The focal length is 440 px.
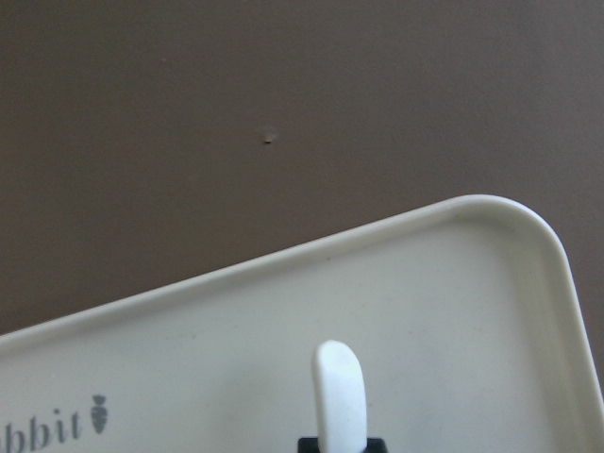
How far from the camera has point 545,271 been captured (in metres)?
0.174

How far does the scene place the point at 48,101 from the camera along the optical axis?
6.85 inches

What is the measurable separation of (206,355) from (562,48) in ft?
0.608

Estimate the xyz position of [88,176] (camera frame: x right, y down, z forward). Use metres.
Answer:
(-0.087, -0.020, 0.176)

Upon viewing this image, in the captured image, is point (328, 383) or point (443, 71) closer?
point (328, 383)

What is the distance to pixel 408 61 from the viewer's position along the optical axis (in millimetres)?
169

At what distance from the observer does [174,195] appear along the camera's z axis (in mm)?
176

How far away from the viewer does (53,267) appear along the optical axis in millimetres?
181

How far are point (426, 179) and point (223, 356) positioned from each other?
10.9 centimetres

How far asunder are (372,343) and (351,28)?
12.5 centimetres

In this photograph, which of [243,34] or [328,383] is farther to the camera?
[243,34]

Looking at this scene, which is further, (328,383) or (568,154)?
(568,154)

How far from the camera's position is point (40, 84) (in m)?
0.173

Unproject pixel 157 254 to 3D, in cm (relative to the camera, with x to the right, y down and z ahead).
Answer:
(-6.0, 1.2, 17.9)

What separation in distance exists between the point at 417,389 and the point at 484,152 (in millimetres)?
100

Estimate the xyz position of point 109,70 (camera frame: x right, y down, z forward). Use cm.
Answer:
(-7.7, -6.1, 17.2)

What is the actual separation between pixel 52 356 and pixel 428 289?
15.8cm

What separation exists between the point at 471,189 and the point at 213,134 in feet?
0.343

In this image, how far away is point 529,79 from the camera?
16.8cm

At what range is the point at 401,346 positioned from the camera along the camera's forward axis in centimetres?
17.8

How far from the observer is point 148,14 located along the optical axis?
16.9 centimetres
